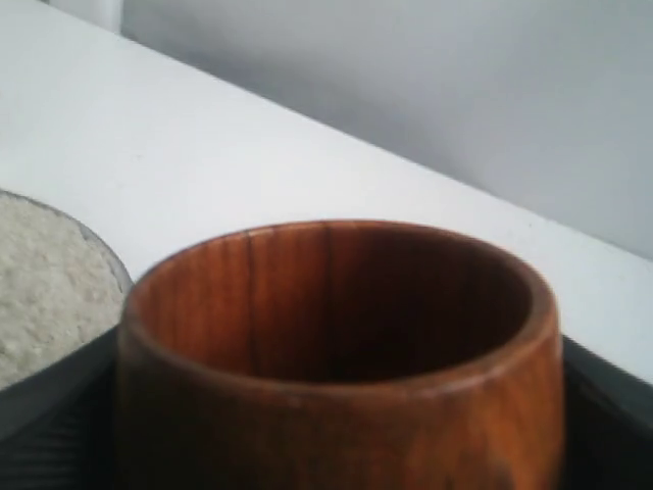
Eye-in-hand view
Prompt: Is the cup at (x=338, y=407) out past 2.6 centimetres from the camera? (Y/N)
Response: Y

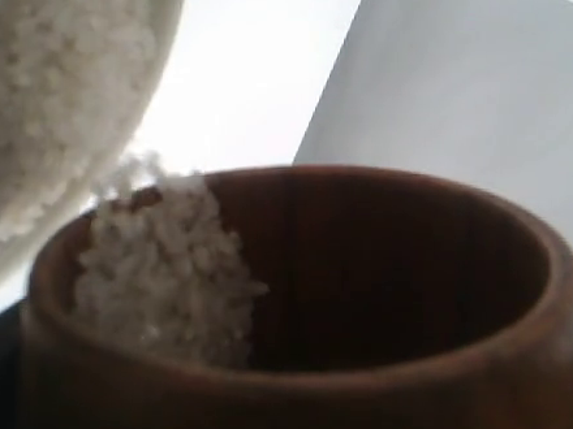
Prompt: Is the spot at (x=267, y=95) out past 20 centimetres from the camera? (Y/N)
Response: Y

